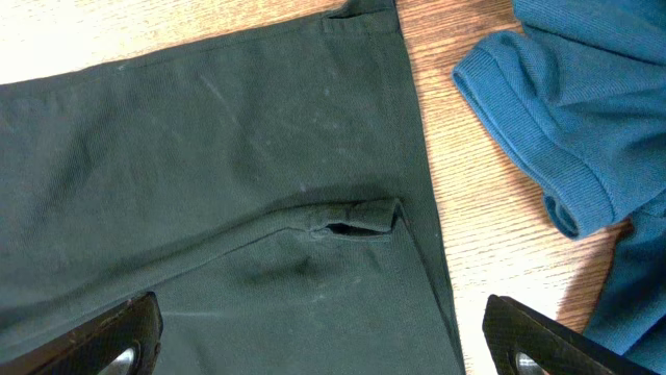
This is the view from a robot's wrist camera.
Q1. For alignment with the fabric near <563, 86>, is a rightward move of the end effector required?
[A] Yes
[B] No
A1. A

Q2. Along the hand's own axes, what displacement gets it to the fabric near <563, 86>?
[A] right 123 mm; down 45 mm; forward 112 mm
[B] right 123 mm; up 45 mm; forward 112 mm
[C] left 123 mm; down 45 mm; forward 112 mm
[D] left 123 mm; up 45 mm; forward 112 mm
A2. B

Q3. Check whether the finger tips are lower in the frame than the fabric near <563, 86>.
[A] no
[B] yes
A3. B

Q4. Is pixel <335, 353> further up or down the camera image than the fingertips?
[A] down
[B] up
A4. A

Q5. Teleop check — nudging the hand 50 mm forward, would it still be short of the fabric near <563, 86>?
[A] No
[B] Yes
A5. B

